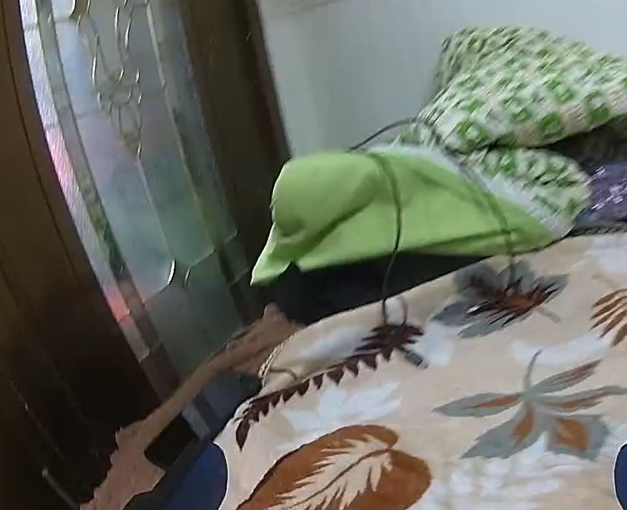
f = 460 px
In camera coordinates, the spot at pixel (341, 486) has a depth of 0.328 m.
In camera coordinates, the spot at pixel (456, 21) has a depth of 0.876 m.
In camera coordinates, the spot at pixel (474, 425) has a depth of 0.356 m.
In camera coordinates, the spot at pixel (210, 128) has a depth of 0.972 m.
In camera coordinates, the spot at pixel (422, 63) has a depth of 0.963 m.
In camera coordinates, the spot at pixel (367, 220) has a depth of 0.562 m.
